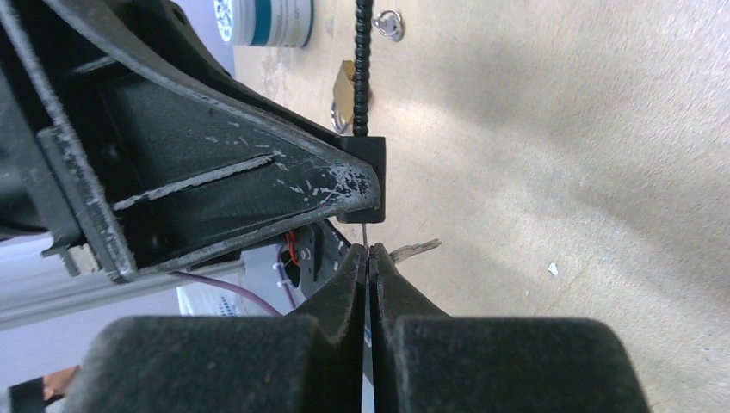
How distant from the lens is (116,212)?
10.9cm

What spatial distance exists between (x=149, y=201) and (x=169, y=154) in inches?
0.68

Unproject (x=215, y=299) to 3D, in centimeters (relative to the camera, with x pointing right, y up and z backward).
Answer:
(-34.4, -19.1, -81.8)

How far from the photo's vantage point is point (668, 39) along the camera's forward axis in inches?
4.72

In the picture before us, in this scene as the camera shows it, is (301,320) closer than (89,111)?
Yes

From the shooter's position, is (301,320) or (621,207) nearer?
(301,320)

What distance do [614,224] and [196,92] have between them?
0.156 metres

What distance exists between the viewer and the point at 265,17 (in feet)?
1.006

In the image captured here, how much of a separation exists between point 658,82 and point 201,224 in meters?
0.161

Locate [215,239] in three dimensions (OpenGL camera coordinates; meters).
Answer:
(-0.051, -0.009, -0.122)

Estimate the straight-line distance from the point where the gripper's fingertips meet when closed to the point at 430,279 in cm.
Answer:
11.7

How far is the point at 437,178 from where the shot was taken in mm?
229

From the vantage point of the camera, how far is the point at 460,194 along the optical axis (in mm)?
215

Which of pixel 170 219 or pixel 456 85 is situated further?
pixel 456 85

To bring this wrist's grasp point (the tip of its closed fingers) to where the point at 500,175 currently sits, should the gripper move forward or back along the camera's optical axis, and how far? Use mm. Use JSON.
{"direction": "forward", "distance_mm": 39}

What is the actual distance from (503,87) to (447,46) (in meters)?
0.045

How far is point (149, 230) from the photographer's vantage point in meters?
0.120

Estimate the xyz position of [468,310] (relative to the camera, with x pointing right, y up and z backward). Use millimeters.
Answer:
(59, -60, -228)

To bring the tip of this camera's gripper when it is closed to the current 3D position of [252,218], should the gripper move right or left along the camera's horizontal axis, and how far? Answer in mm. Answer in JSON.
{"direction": "left", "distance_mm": 38}

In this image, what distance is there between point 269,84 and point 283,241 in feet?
0.645

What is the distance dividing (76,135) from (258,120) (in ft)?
0.162

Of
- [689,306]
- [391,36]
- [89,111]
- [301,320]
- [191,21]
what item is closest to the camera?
[301,320]

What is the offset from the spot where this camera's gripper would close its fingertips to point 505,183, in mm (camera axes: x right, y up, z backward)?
(68, 30, -37)

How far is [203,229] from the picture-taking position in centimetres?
12.4

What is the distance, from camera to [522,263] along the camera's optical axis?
0.615 ft

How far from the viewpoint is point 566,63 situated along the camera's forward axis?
14.9cm

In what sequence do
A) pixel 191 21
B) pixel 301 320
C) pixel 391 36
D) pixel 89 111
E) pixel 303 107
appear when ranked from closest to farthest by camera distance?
1. pixel 301 320
2. pixel 89 111
3. pixel 391 36
4. pixel 303 107
5. pixel 191 21
